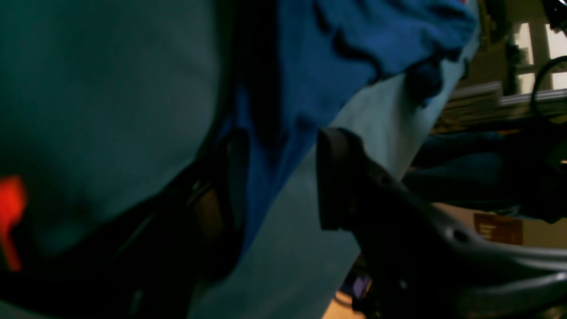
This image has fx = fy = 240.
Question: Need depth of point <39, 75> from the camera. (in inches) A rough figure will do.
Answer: Its depth is about 4 inches.

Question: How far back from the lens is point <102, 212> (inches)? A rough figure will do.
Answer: Around 4 inches.

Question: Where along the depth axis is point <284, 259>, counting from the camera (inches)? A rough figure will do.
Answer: Point <284, 259> sits about 7 inches away.

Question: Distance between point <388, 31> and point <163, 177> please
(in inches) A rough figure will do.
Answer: Approximately 12 inches.

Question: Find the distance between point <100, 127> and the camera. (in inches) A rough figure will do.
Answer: Somewhere near 4 inches.

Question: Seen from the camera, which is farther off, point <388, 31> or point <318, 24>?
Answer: That's point <388, 31>.

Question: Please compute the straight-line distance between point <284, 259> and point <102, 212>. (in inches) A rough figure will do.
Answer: That's roughly 5 inches.

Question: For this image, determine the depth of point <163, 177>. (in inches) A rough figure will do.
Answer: It's about 5 inches away.

